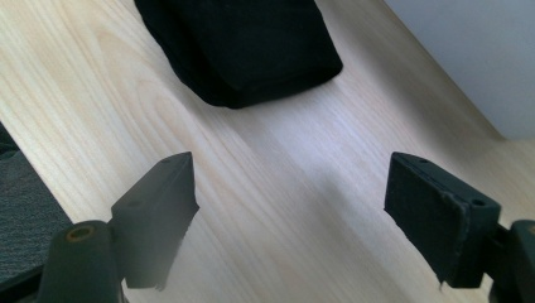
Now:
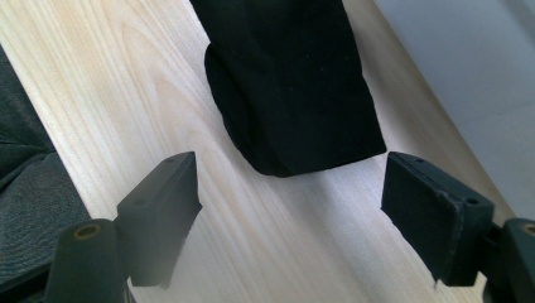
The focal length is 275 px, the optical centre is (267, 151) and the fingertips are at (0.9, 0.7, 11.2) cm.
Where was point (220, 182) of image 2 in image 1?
[176, 129]
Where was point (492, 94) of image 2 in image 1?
out of view
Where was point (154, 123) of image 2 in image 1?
[100, 77]
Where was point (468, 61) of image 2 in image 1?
out of view
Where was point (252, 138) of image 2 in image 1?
[198, 68]
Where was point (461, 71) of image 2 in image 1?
out of view
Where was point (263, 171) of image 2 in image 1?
[213, 102]
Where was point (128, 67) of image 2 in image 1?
[66, 24]
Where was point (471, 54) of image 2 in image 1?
out of view
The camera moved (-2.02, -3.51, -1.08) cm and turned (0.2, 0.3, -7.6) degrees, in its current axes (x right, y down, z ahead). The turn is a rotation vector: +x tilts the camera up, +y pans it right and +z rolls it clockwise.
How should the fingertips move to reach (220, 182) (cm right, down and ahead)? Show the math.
Same point in image 1: (176, 129)
Lens distortion: small
With the camera's turn undone = (176, 129) rotated by (-0.2, -0.3, 7.6) degrees = (178, 118)
Disparity in y = 118 - 182 = -64 px
Pixels from centre = 118 - 151 = -33 px
Depth = (focal length · move down - pixels from centre · move ahead) / disparity = (275 · (-3.51) - (-33) · (-1.08)) / (-64) = (-965.25 - 35.64) / (-64) = -1000.89 / (-64) = 15.6 cm
Right of the camera = (x - centre x) · depth / focal length = (220 - 267) · 15.6 / 275 = -2.7 cm
Down from the camera = (y - centre y) · depth / focal length = (182 - 151) · 15.6 / 275 = 1.8 cm
From the fingertips = (right, down, depth) - fingertips = (-2.7, 1.8, 15.6) - (0.9, 0.7, 11.2) = (-3.6, 1.1, 4.4) cm
Would the fingertips close on that exact spot? no
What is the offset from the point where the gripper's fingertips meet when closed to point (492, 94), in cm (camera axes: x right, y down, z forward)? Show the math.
Same point in image 1: out of view, so can't triangulate
Estimated depth ≈ 12.1 cm
Right of the camera = (x - centre x) · depth / focal length = (492 - 267) · 12.1 / 275 = 9.9 cm
Down from the camera = (y - centre y) · depth / focal length = (94 - 151) · 12.1 / 275 = -2.5 cm
From the fingertips = (right, down, depth) - fingertips = (9.9, -2.5, 12.1) - (0.9, 0.7, 11.2) = (9.0, -3.2, 0.9) cm
Would the fingertips close on that exact spot? no
